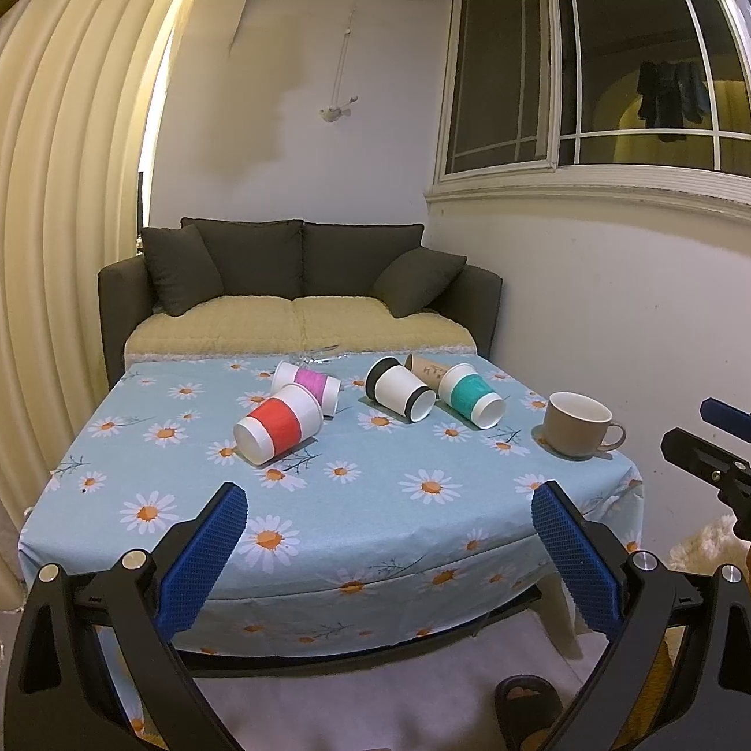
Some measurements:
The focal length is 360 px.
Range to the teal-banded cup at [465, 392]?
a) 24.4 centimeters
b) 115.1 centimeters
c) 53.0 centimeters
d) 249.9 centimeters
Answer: c
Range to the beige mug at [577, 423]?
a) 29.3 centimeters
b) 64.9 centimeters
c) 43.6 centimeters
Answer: c
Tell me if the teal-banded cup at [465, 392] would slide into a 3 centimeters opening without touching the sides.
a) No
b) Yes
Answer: a
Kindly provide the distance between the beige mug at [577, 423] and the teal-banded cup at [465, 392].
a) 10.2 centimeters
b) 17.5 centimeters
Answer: b
